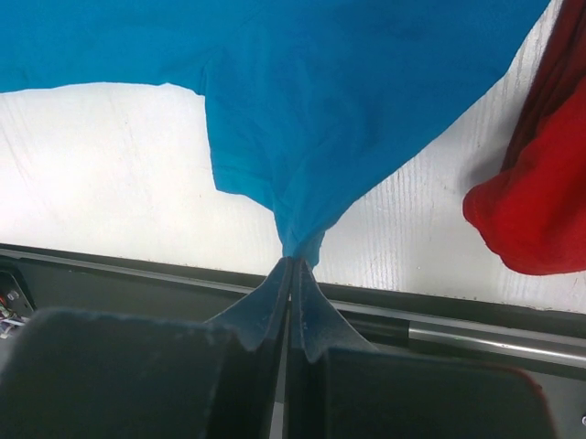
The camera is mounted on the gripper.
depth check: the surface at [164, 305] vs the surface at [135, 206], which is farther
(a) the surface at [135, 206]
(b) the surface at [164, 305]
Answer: b
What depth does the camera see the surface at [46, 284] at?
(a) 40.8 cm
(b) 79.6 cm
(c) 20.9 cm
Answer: a
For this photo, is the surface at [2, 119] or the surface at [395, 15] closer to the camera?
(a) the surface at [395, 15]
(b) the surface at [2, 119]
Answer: a
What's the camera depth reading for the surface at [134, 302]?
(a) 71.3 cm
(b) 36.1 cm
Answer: b
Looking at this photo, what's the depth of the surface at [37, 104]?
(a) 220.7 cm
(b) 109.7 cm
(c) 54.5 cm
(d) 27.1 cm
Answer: d
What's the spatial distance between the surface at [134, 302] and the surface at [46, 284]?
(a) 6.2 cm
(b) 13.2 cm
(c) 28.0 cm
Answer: b
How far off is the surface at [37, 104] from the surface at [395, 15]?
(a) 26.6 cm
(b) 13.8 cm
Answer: a
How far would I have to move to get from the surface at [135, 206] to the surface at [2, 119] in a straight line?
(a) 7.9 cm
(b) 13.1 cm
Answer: b
